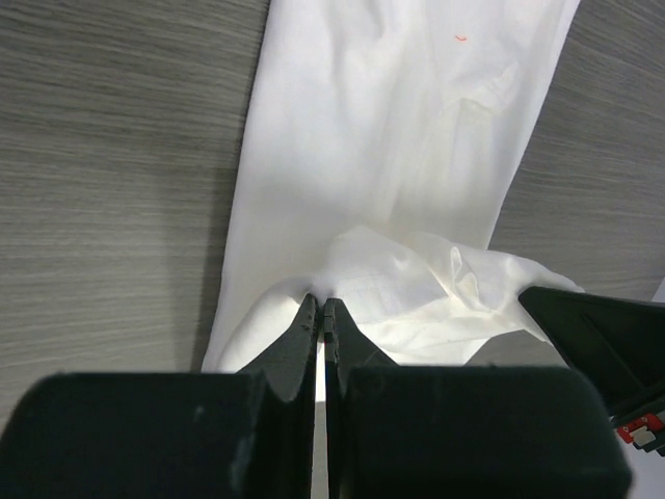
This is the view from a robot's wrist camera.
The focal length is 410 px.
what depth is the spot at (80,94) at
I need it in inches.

7.0in

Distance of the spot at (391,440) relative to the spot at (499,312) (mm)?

249mm

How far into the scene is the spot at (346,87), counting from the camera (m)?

0.232m

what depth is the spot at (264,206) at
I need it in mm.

236mm

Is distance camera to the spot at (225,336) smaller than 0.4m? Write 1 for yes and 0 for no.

1

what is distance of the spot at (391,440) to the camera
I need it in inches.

1.2in

